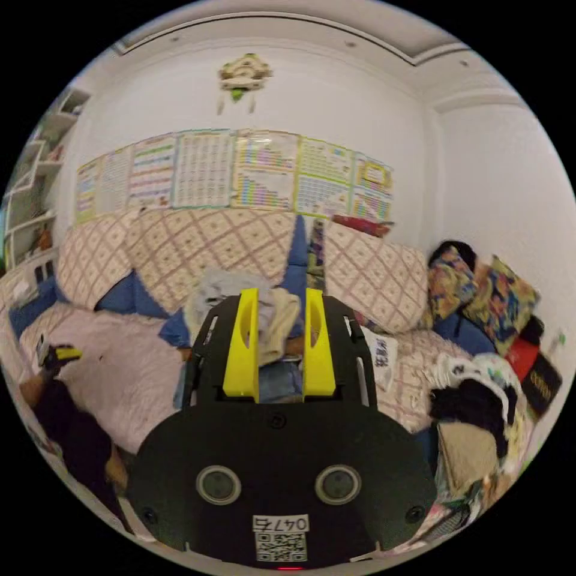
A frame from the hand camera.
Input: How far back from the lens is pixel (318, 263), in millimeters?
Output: 937 mm
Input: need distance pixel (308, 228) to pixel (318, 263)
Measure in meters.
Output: 0.232 m
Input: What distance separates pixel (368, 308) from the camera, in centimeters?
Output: 90.7 cm
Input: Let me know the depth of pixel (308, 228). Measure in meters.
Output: 0.974 m
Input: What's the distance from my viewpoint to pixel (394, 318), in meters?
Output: 0.945 m
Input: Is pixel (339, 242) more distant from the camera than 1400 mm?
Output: No
